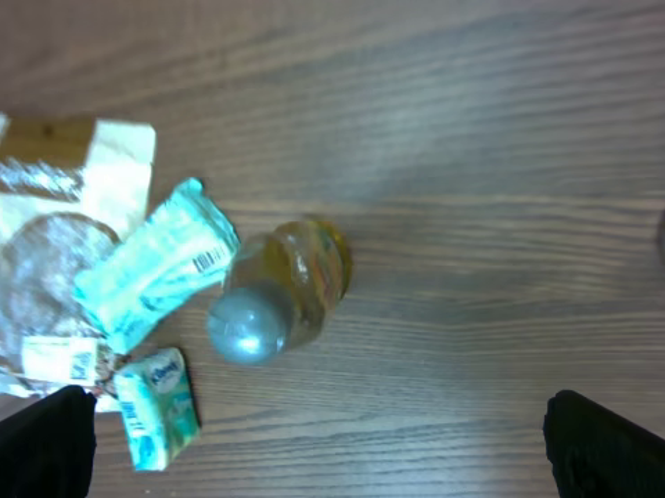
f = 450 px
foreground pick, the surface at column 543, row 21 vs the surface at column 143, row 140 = The surface at column 543, row 21
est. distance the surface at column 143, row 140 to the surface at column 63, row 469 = 294 millimetres
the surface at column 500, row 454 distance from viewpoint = 329 millimetres
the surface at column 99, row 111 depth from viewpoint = 340 millimetres
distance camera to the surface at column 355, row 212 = 321 millimetres
